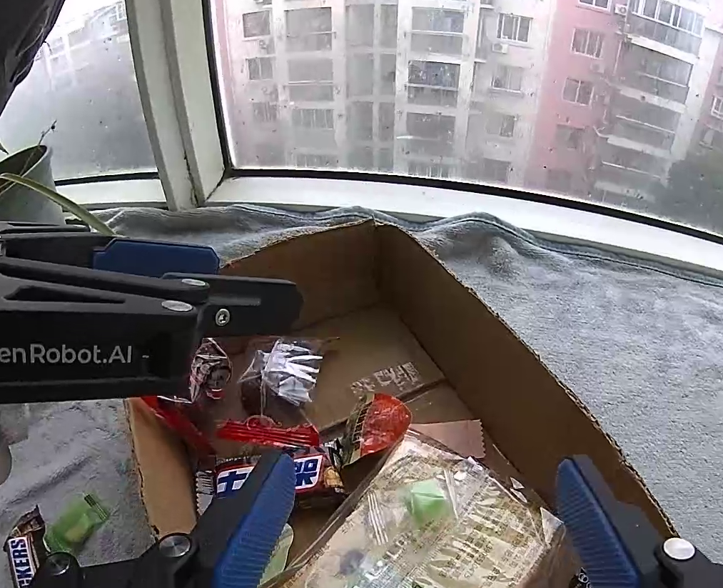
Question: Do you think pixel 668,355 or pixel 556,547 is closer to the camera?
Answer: It looks like pixel 556,547 is nearer.

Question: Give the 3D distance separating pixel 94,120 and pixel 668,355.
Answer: Looks like 596mm.

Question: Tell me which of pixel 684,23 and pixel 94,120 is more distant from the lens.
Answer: The farther one is pixel 94,120.

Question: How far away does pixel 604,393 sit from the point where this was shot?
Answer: 234mm from the camera.

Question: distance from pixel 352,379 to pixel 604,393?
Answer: Somewhere around 154mm.

